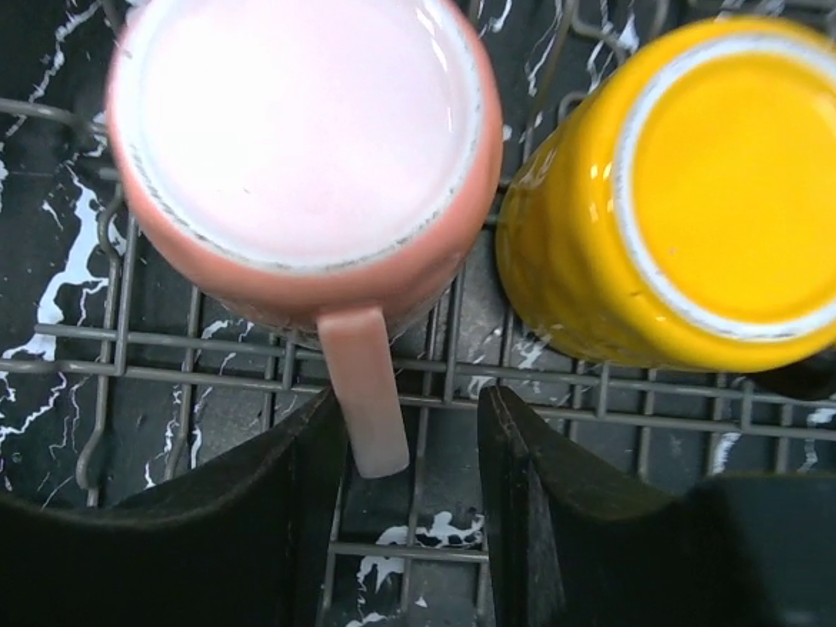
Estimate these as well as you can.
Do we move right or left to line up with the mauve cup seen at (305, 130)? left
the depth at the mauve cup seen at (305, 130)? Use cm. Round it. around 11 cm
